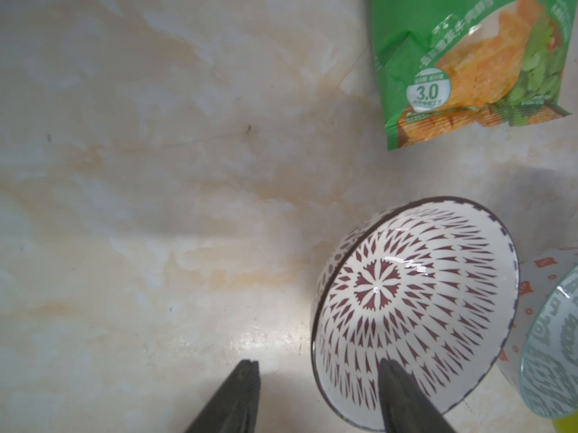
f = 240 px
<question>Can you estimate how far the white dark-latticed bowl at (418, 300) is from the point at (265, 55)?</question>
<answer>15.8 cm</answer>
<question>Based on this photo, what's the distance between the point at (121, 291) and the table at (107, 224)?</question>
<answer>3.4 cm</answer>
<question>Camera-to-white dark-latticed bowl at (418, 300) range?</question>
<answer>14.5 cm</answer>
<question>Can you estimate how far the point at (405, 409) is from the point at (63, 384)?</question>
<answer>17.2 cm</answer>
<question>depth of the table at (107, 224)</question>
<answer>12.7 cm</answer>
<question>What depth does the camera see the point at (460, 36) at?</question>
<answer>10.2 cm</answer>
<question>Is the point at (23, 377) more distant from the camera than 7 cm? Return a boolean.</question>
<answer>True</answer>
